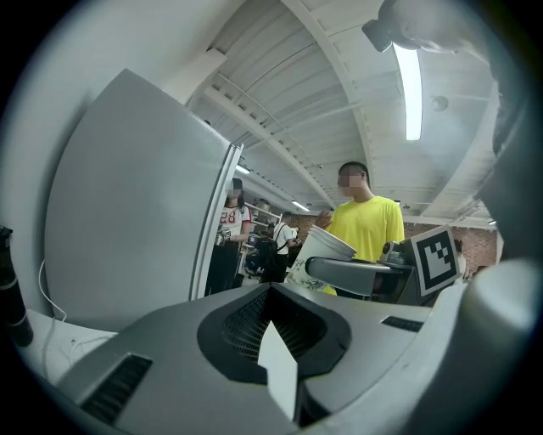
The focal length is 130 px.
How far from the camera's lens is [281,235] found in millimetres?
2371

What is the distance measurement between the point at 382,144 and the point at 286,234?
90.03 inches

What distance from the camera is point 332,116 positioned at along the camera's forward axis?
1447 millimetres

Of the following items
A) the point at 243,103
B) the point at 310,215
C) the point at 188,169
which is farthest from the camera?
the point at 310,215

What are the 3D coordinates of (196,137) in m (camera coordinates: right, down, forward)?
(-0.256, -0.277, 0.365)

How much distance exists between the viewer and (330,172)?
2.87 m

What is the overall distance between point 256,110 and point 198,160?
193.5 centimetres

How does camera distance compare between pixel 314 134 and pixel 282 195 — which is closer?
pixel 314 134

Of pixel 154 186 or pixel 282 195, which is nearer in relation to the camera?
pixel 154 186

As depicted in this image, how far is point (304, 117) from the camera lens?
1609 millimetres

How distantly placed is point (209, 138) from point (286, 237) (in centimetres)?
210.2

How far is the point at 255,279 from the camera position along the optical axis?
2900mm

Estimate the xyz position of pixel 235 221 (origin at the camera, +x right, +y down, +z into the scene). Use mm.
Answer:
(-348, 38, 1239)

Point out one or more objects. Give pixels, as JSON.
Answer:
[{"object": "cups", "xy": [318, 251]}]

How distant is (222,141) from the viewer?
1.484ft

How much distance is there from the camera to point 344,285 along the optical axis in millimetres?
121

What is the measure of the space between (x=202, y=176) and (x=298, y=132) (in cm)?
213.5

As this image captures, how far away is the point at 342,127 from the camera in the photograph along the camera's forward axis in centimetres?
155.6
